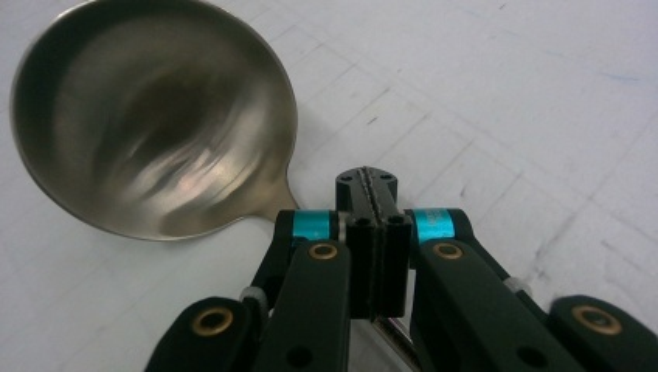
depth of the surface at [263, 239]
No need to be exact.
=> 11 cm
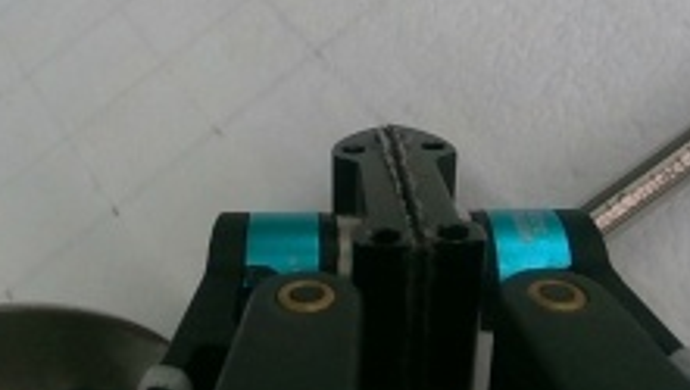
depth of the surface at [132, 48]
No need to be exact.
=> 14 cm
